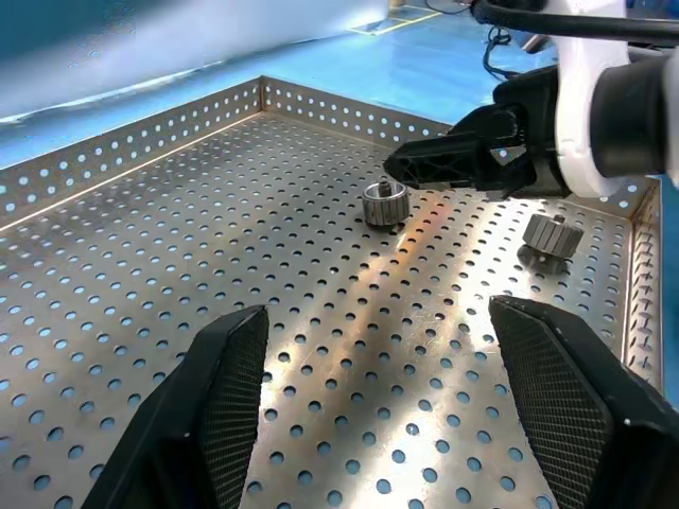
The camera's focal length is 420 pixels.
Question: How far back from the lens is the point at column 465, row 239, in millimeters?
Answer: Depth: 328 mm.

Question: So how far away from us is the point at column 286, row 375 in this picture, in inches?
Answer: About 8.8 in.

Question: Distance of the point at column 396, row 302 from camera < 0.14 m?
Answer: nope

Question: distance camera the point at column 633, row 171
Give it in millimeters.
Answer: That's 169 mm.

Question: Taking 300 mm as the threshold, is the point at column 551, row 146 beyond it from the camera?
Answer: nope

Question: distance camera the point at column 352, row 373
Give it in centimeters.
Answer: About 22.8 cm.

